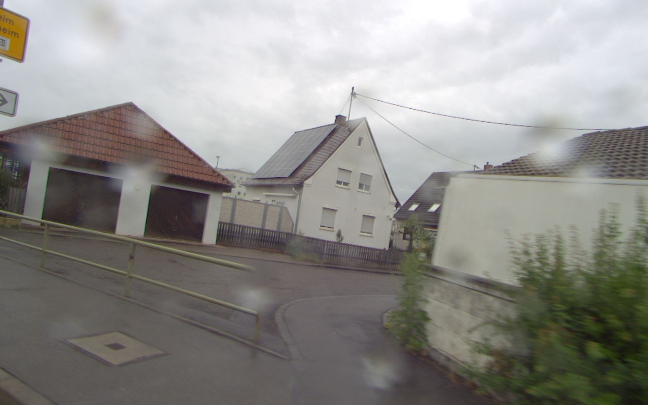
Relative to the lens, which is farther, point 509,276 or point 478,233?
point 478,233

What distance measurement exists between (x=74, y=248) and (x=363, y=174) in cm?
1886

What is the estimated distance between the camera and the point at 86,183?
53.3 ft

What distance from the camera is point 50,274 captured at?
6.51 m

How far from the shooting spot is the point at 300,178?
2577 cm

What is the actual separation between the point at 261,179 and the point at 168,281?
22888 millimetres

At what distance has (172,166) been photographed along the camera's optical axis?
57.8 ft

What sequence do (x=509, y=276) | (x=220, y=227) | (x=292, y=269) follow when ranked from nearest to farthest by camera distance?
(x=509, y=276)
(x=292, y=269)
(x=220, y=227)

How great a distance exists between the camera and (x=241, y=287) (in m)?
8.89

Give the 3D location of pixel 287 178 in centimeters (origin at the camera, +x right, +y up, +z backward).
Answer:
(-233, 148, -2732)

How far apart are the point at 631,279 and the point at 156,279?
7.73 meters

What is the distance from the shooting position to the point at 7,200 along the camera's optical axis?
42.9ft

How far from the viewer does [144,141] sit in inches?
689

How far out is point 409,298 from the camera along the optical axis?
5.26 metres

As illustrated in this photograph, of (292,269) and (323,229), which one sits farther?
(323,229)

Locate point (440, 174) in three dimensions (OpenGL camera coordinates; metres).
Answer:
(13.85, 3.19, -49.32)

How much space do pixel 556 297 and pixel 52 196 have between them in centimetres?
1725

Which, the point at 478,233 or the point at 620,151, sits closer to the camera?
the point at 478,233

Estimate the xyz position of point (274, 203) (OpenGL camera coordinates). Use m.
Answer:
(-3.32, -0.11, -28.14)

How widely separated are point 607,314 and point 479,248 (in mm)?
2762

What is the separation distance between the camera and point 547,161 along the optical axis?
375 inches

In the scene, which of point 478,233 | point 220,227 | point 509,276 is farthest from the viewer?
point 220,227

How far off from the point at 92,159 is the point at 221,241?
7.90 m
